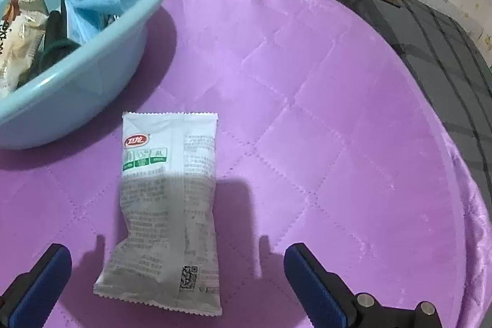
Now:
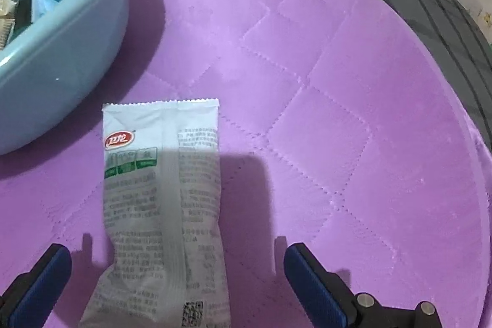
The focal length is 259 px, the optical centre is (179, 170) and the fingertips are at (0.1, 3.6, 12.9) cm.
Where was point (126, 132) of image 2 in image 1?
[142, 135]
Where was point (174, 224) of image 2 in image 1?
[177, 207]
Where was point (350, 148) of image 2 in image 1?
[325, 157]
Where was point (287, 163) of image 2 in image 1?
[270, 166]
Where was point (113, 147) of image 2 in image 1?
[131, 146]
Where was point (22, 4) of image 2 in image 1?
[52, 18]
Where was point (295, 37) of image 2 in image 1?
[286, 63]
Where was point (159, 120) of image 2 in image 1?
[169, 127]
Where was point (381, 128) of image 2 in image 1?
[355, 142]
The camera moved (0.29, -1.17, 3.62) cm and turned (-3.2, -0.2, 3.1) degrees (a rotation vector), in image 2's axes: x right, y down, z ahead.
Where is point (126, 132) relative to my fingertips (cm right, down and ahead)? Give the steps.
In image 1: (142, 135)
Lens distortion: too large to triangulate
Depth: about 14.1 cm
Right of the camera = (x - centre x) * depth / focal length = (126 - 179) * 14.1 / 259 = -2.9 cm
Down from the camera = (y - centre y) * depth / focal length = (132 - 170) * 14.1 / 259 = -2.1 cm
From the fingertips = (right, down, depth) - fingertips = (-2.9, -2.1, 14.1) - (0.1, 3.6, 12.9) = (-3.0, -5.7, 1.2) cm
Between the fingers? no
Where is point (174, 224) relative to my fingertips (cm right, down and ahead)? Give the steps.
In image 1: (177, 207)
Lens distortion: small
Corrected for the turn = (177, 207) rotated by (3.2, 0.2, -3.1) degrees = (180, 192)
Shift in y = 192 - 224 = -32 px
Pixels from centre = 192 - 170 = 22 px
Depth = (focal length * move down - pixels from centre * move ahead) / shift = (259 * (-1.17) - 22 * 3.62) / (-32) = (-303.03 - 79.64) / (-32) = -382.67 / (-32) = 12.0 cm
Right of the camera = (x - centre x) * depth / focal length = (174 - 179) * 12.0 / 259 = -0.2 cm
Down from the camera = (y - centre y) * depth / focal length = (224 - 170) * 12.0 / 259 = 2.5 cm
From the fingertips = (right, down, depth) - fingertips = (-0.2, 2.5, 12.0) - (0.1, 3.6, 12.9) = (-0.3, -1.1, -0.9) cm
Between the fingers? maybe
